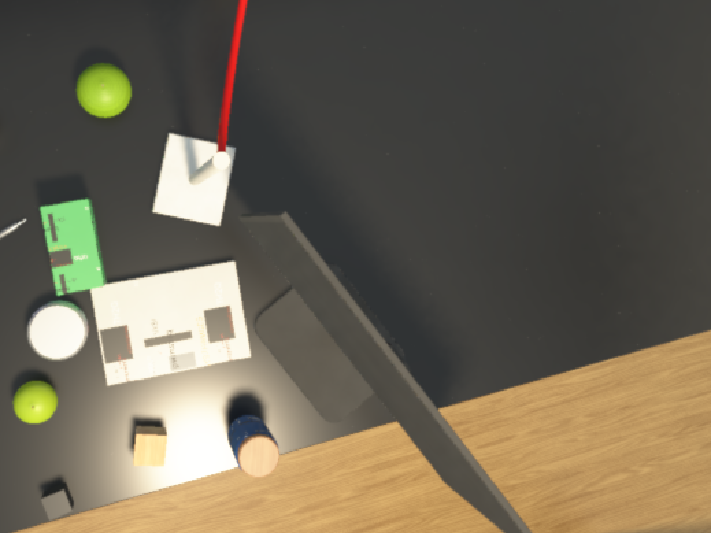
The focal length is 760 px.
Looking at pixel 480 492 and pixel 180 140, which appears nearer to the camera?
pixel 480 492

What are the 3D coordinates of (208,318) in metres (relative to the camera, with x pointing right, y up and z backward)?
(-0.226, -0.081, -1.168)

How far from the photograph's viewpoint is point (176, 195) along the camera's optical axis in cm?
114.3

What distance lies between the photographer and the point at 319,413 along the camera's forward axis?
48.54 inches

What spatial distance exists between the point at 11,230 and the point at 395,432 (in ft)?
4.133

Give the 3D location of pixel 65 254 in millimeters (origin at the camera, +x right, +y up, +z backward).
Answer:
(-411, 17, -1047)

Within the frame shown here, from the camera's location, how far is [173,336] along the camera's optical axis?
1154 mm

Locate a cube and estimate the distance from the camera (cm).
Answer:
[150, 445], 112.3 cm

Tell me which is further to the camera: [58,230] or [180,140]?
[180,140]

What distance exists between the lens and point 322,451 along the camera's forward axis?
6.619 ft

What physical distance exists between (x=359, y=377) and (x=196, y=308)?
28.7 cm

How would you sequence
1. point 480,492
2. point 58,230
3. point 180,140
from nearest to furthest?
point 480,492
point 58,230
point 180,140

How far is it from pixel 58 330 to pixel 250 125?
0.427 m

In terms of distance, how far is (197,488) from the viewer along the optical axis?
1.930 metres

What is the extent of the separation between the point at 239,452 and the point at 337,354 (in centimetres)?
23.5

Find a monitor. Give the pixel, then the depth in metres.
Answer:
(373, 359), 0.932 metres

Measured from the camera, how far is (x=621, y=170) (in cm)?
137.3

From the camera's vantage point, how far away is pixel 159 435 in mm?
1129

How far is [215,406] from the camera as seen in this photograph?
119.4cm
